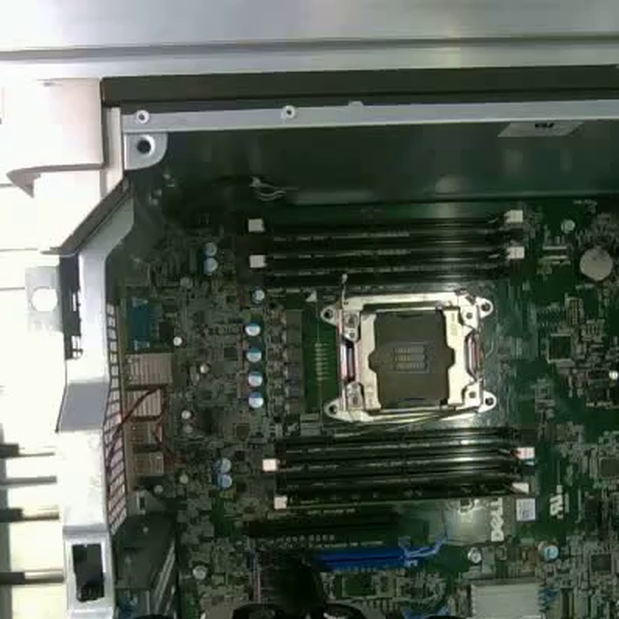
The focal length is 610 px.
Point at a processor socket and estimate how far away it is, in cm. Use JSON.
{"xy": [408, 346], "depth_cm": 36.0}
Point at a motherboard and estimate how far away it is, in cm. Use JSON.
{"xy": [383, 397], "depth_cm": 36.0}
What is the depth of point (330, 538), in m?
0.36
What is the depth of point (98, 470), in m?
0.21
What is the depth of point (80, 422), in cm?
21.0
